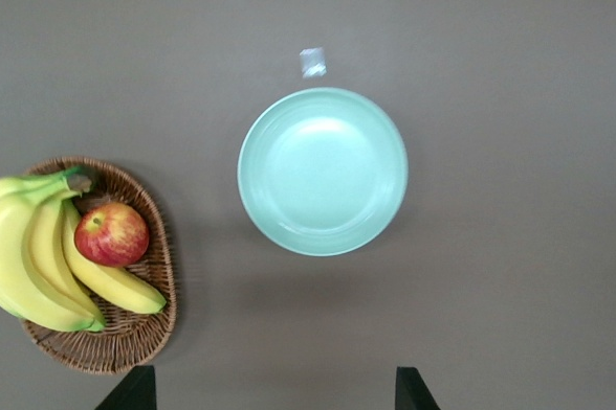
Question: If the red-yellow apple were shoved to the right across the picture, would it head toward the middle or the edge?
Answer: the middle

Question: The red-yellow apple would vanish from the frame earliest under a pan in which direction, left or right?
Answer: right

